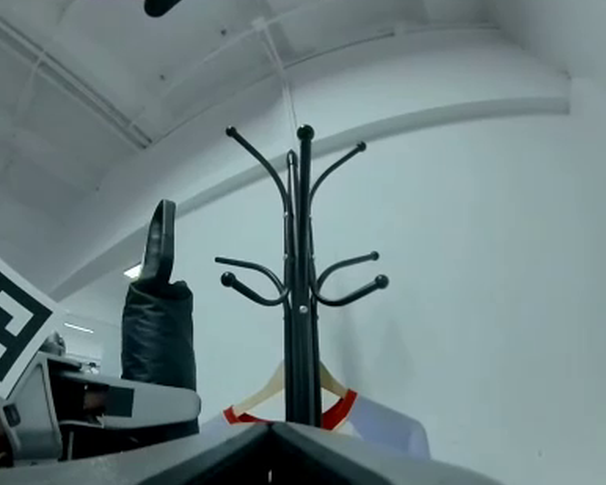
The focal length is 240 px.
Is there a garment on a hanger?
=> Yes, a garment is hanging on a hanger.
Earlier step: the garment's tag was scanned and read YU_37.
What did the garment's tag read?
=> The garment's tag read YU_37.
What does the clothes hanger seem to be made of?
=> Light-coloured wood
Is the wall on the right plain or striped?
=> Plain
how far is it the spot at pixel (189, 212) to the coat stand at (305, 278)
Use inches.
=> Roughly 46.9 in.
